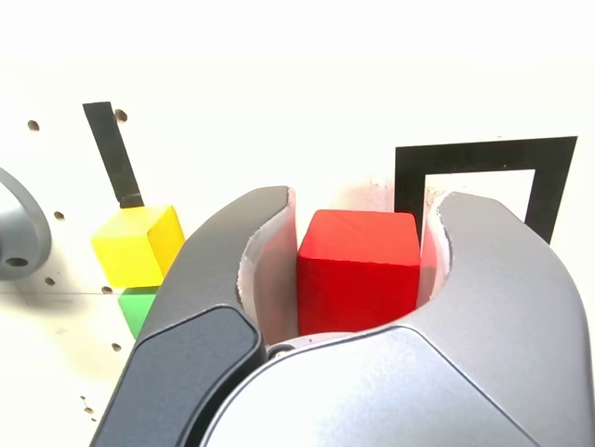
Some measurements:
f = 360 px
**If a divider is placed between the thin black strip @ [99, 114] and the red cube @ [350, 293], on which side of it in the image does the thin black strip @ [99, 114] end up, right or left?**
left

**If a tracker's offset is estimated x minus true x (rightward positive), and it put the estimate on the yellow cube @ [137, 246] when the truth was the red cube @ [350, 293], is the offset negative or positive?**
negative

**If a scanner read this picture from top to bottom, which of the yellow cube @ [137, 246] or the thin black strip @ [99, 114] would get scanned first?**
the thin black strip

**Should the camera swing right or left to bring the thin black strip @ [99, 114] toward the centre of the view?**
left

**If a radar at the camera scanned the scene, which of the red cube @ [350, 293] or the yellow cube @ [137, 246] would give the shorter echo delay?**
the red cube

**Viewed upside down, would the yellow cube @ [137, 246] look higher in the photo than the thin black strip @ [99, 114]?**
yes

